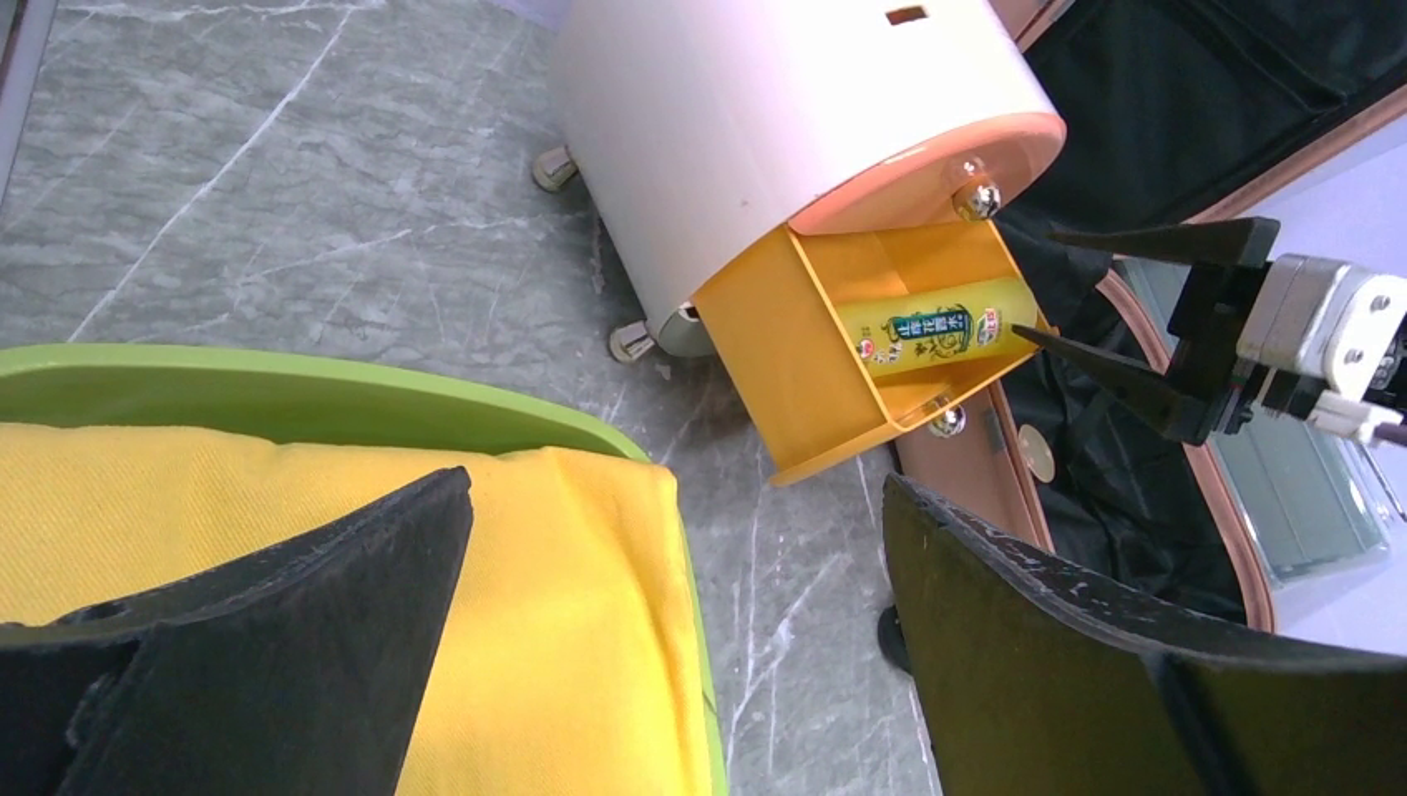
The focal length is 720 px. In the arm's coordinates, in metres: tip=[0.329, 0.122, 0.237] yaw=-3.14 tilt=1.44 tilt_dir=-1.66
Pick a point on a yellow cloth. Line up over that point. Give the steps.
Yellow cloth: pixel (564, 708)
Going straight down, the gripper lands at: (386, 652)
Offset right in the image ≈ 0.049 m
Offset up in the image ≈ -0.027 m
Image right, in the arm's axes = (cos(yaw), sin(yaw)) = (cos(-3.14), sin(-3.14)) = (-1.000, -0.002)
Image up, in the arm's axes = (-sin(yaw), cos(yaw)) = (0.002, -1.000)
Move = offset right × image right + offset up × image up = 0.049 × (-1.000, -0.002) + (-0.027) × (0.002, -1.000) = (-0.049, 0.027) m
New position = tip + move = (0.329, 0.122) + (-0.049, 0.027) = (0.280, 0.149) m
Length of the move = √((-0.049)² + 0.027²) = 0.056 m
Lined up to begin with (within 0.02 m)? 0.056 ≥ 0.02, so no
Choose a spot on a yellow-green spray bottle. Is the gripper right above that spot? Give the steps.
Yellow-green spray bottle: pixel (939, 327)
Going straight down, the gripper lands at: (386, 652)
Offset right in the image ≈ 0.224 m
Offset up in the image ≈ 0.181 m
Image right, in the arm's axes = (cos(yaw), sin(yaw)) = (cos(-3.14), sin(-3.14)) = (-1.000, -0.002)
Image up, in the arm's axes = (-sin(yaw), cos(yaw)) = (0.002, -1.000)
Move = offset right × image right + offset up × image up = 0.224 × (-1.000, -0.002) + 0.181 × (0.002, -1.000) = (-0.224, -0.181) m
New position = tip + move = (0.329, 0.122) + (-0.224, -0.181) = (0.105, -0.059) m
Length of the move = √((-0.224)² + (-0.181)²) = 0.288 m
Lined up (within 0.02 m)? 0.288 ≥ 0.02, so no
